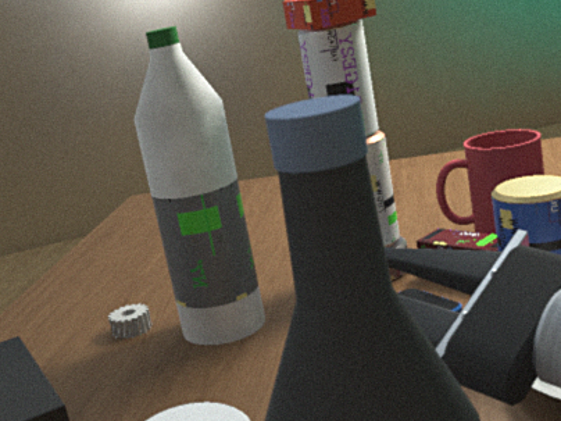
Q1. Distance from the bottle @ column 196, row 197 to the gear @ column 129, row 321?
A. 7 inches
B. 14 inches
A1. A

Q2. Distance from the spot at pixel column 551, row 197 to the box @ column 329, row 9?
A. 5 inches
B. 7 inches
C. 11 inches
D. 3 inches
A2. C

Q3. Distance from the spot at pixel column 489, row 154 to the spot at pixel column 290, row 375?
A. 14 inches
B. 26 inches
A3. B

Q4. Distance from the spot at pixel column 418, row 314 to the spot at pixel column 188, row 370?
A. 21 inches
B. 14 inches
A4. B

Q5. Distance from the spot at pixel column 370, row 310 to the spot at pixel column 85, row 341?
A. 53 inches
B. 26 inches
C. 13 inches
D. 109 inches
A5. B

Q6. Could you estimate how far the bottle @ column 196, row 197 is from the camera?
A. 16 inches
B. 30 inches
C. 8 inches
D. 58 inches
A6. B

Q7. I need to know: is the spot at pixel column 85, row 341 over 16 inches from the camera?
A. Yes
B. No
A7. A

